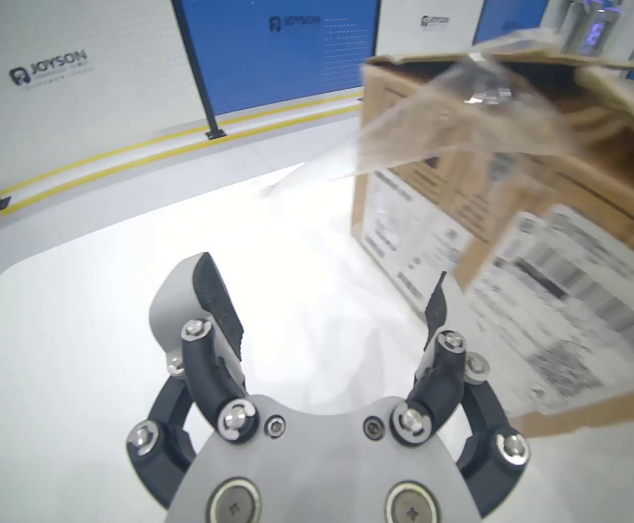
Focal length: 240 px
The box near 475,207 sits 12.7 centimeters from the camera.
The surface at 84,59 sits 113.6 centimeters from the camera.
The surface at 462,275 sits 15.1 centimeters from the camera.
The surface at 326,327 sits 21.1 centimeters from the camera.
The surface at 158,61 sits 133.3 centimeters from the camera.
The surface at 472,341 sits 8.8 centimeters from the camera.
